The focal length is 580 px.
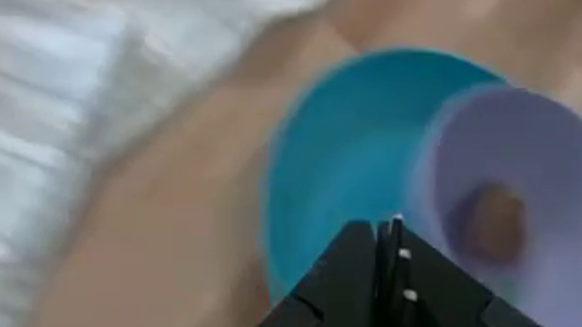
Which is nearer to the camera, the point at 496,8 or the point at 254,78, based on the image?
the point at 254,78

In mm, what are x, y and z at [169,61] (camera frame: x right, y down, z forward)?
(-71, -60, 349)

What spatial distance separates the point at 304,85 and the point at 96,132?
13.6 cm

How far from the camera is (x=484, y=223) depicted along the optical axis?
0.34 metres

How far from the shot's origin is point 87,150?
0.31 m

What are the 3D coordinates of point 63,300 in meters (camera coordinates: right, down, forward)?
(-0.107, 0.065, 0.284)

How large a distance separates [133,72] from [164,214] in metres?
0.09

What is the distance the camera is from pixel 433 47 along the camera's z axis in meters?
0.44

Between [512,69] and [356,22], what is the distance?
141 millimetres

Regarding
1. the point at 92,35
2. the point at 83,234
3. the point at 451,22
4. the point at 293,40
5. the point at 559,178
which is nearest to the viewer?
the point at 83,234

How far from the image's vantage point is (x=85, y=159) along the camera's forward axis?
1.003 ft

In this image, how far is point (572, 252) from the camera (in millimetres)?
348

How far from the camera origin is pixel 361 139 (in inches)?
14.56

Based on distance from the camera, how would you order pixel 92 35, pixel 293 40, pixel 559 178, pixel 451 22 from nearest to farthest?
pixel 92 35 → pixel 559 178 → pixel 293 40 → pixel 451 22

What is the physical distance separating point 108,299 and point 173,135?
96 millimetres

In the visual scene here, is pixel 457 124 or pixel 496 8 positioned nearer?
pixel 457 124

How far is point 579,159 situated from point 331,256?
0.31 metres

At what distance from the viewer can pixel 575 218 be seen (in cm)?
35.1

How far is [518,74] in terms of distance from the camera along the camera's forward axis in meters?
0.46

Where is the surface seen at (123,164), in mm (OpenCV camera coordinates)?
(-90, 0, 320)

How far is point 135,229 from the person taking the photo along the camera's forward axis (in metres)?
0.31

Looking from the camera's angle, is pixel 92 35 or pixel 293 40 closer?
pixel 92 35

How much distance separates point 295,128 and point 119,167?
0.10 m
